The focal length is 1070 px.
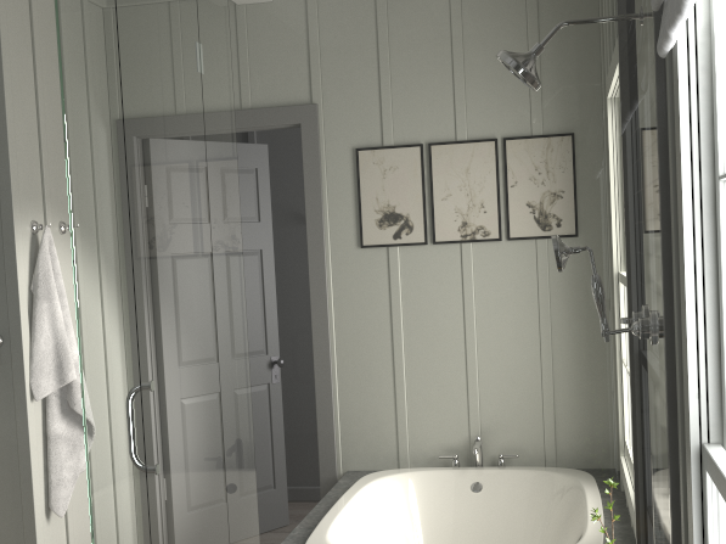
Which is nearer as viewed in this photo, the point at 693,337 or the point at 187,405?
the point at 693,337

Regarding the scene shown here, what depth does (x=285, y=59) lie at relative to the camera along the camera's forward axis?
6.96 feet

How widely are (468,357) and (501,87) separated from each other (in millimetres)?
516

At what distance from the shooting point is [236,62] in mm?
2139

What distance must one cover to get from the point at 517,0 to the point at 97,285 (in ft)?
3.30

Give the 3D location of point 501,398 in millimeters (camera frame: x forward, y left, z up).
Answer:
(2065, -266, -244)

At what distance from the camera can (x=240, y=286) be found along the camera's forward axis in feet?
7.07

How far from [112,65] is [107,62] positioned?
0.01m

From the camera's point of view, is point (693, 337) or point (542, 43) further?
point (542, 43)

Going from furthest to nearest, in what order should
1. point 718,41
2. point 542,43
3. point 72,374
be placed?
point 72,374 → point 542,43 → point 718,41

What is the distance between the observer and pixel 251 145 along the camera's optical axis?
84.3 inches

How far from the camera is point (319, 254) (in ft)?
6.97

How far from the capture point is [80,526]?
4685 mm

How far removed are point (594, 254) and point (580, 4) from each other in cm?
46

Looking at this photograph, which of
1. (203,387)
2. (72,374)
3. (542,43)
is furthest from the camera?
(72,374)

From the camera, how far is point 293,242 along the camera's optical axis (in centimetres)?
213

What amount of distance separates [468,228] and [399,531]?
0.61 m

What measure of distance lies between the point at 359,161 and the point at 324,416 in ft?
1.67

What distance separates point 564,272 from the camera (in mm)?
2037

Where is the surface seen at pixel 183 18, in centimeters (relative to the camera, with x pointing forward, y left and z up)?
(216, 36, 50)

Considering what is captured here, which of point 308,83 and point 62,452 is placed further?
point 62,452

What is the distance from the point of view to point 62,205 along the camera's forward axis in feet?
15.4

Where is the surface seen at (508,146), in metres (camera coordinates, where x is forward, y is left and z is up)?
(2.05, -0.28, 0.24)
